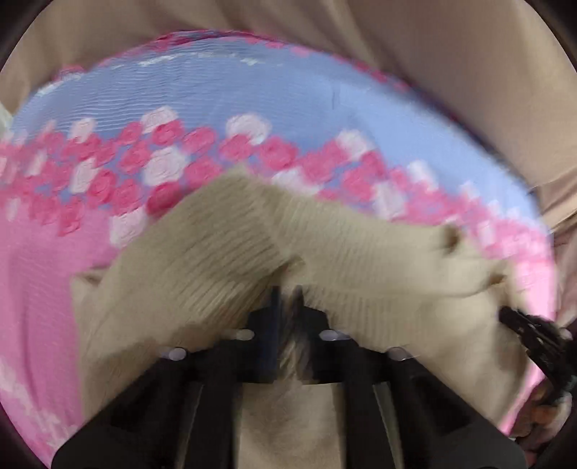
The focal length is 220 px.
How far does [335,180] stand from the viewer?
18.2 cm

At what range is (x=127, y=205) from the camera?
0.452 ft

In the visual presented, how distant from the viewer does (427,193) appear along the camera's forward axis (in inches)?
8.10

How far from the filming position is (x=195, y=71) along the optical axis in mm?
195

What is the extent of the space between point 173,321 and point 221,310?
2.8 cm

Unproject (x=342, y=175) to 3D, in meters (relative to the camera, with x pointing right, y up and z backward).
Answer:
(0.048, 0.054, -0.185)

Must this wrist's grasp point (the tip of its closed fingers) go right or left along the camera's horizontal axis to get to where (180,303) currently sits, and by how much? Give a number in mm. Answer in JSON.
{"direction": "left", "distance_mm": 56}

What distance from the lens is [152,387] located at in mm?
51

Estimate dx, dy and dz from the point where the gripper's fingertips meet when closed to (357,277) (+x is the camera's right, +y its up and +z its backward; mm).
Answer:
(45, 10, -4)

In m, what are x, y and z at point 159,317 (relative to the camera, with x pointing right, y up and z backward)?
(-0.068, -0.043, -0.101)

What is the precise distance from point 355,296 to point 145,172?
18.1cm

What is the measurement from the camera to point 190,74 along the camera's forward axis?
19.2 centimetres

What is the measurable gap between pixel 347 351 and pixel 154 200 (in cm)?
15.7

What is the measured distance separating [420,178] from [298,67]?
0.680ft

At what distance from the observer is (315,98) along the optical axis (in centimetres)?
21.2

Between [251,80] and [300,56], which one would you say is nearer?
[251,80]

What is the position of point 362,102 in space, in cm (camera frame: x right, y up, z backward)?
(9.3, 16.6, -22.7)

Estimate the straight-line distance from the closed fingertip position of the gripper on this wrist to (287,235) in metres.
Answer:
0.04

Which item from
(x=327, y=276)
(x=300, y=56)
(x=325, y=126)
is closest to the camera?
(x=327, y=276)

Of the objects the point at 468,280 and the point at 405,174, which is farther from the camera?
the point at 405,174

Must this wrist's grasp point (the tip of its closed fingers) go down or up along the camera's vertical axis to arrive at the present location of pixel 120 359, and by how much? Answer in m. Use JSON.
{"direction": "down", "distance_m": 0.036}

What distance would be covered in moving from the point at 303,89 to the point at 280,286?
0.22 m

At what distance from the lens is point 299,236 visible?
0.13m

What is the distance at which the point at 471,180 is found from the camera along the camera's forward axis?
0.791 ft

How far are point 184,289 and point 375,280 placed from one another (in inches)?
4.60

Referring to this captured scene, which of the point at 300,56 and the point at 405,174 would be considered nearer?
the point at 405,174

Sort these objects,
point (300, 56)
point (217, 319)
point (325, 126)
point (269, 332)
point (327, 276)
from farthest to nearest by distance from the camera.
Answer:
point (300, 56), point (325, 126), point (327, 276), point (217, 319), point (269, 332)
